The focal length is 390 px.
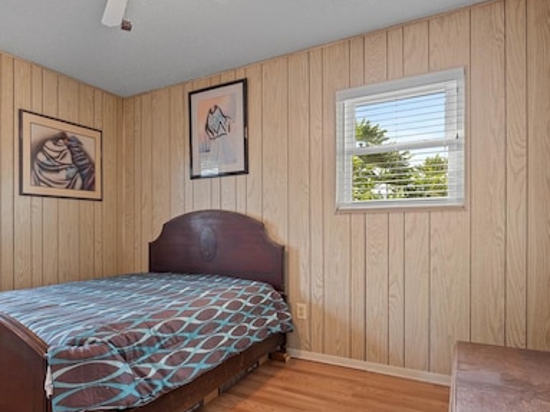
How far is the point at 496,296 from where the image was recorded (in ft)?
8.89

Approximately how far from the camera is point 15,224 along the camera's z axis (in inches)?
115

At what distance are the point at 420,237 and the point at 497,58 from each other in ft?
3.95

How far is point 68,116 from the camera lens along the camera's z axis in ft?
11.4

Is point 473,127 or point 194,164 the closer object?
point 473,127

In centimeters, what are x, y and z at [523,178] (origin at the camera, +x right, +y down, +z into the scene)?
(148, -15, 272)

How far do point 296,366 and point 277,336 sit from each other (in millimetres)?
259

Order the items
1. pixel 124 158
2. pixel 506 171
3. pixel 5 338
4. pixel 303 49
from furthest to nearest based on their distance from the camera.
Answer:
1. pixel 124 158
2. pixel 303 49
3. pixel 506 171
4. pixel 5 338

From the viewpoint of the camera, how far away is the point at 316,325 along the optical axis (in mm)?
3110

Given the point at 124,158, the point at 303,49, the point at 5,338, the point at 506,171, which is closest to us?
the point at 5,338

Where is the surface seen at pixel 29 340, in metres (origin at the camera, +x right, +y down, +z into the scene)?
(-0.97, 0.53, 1.36)

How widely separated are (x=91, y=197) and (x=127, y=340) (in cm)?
253

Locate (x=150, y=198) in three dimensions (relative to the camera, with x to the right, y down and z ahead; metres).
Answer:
(-1.31, -0.07, 3.91)

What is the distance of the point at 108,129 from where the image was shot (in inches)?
155

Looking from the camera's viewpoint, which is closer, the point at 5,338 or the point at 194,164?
the point at 5,338

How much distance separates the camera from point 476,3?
9.51ft

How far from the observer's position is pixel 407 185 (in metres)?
2.99

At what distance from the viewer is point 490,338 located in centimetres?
270

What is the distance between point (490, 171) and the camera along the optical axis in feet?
9.17

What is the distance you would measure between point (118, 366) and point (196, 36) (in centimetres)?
246

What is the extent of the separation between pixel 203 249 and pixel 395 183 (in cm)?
167

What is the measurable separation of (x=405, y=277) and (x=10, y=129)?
3.27 m

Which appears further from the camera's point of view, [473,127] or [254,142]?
[254,142]
